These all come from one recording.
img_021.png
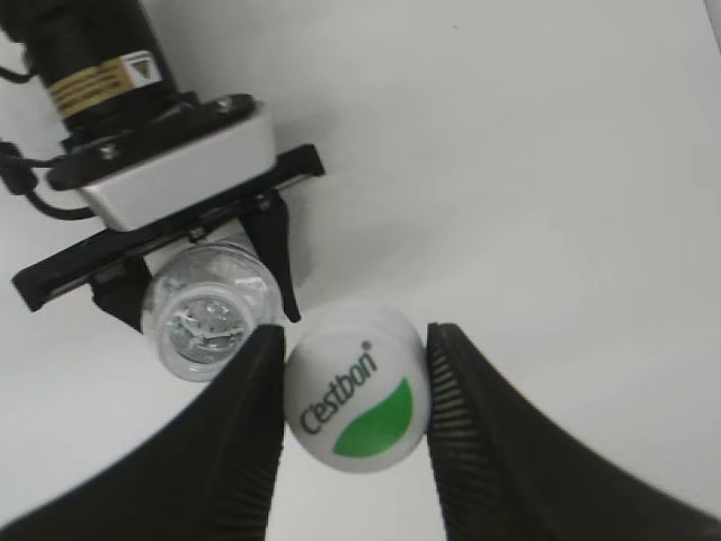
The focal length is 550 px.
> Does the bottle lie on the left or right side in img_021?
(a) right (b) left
(b)
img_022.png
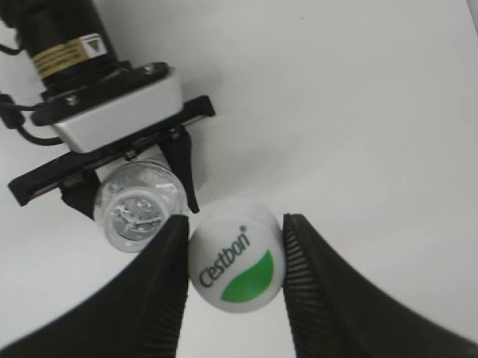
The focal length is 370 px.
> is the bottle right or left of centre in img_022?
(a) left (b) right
(a)
